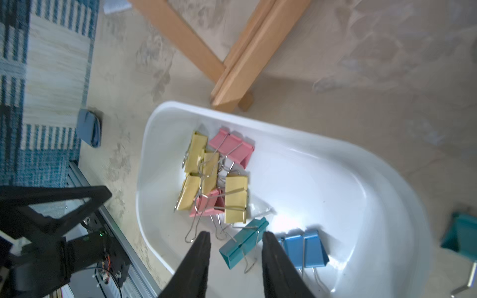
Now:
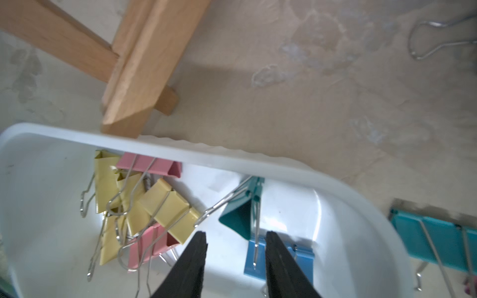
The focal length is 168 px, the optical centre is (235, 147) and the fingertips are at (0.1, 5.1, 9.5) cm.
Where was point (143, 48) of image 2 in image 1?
[245, 59]
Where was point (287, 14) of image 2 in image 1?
[347, 36]
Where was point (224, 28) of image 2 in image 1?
[295, 49]
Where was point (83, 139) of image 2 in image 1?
[202, 112]
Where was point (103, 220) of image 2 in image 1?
[186, 177]
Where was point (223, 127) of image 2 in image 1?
[285, 122]
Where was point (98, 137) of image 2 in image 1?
[211, 111]
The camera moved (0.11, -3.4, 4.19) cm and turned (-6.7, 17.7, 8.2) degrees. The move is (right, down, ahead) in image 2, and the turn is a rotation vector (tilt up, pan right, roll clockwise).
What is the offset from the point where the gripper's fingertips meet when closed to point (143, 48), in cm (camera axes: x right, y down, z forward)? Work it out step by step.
Match in image 1: (245, 59)
Lens distortion: small
Corrected for the turn = (245, 59) rotated by (6.7, -17.7, -8.2) degrees = (175, 31)
Disparity in x = 175 − 143 = 32 px
Pixels from centre = 175 − 235 = -60 px
Depth = (focal length × move right − pixels from centre × move ahead) ÷ disparity = (168 × 0.11 − (-60) × 4.19) ÷ 32 = (18.48 − (-251.4)) ÷ 32 = 269.88 ÷ 32 = 8.4 cm
Right of the camera ≈ -4.6 cm
Down from the camera ≈ -4.7 cm
Offset = (right, down, depth) − fingertips = (-4.6, -4.7, 8.4) − (0.1, 5.1, 9.5) = (-4.7, -9.8, -1.1) cm
Between the fingers? no
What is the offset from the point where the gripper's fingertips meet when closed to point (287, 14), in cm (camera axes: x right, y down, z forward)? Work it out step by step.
Match in image 1: (347, 36)
Lens distortion: small, but non-square pixels can throw off triangulation
Depth ≈ 11.6 cm
Right of the camera ≈ 3.6 cm
Down from the camera ≈ -8.6 cm
Offset = (right, down, depth) − fingertips = (3.6, -8.6, 11.6) − (0.1, 5.1, 9.5) = (3.5, -13.7, 2.1) cm
Between the fingers? no
